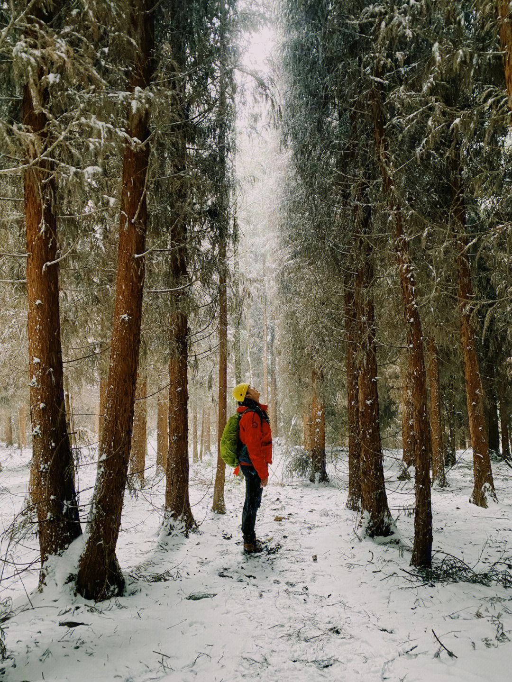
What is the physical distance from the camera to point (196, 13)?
5234 millimetres

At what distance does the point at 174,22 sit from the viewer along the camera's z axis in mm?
5281

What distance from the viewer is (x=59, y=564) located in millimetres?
3732

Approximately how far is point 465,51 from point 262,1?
13.5ft

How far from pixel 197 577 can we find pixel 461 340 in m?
7.39

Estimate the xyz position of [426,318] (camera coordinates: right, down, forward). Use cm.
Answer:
(383, -51, 821)

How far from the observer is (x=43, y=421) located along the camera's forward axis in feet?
13.0

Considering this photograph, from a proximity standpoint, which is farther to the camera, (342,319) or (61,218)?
(342,319)

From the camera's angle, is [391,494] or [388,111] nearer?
[388,111]

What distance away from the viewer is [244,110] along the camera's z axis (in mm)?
6340

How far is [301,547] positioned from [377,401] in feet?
8.36

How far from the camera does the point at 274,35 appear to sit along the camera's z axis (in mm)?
8078

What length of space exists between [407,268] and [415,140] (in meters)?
2.68

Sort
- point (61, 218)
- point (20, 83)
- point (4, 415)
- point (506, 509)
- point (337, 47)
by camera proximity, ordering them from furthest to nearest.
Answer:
point (4, 415) → point (506, 509) → point (337, 47) → point (61, 218) → point (20, 83)

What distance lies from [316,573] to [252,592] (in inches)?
37.8

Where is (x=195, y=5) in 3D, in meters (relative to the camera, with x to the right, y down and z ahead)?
(-0.86, -4.75, 5.19)

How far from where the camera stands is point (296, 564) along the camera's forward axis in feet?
15.8

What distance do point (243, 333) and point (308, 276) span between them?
7.71 m

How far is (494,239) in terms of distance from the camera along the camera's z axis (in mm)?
5617

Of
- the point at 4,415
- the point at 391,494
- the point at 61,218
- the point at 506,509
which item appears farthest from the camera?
the point at 4,415

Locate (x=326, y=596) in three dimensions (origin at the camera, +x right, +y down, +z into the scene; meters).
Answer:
(0.77, 2.76, 3.96)

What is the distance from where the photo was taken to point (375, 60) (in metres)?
5.18
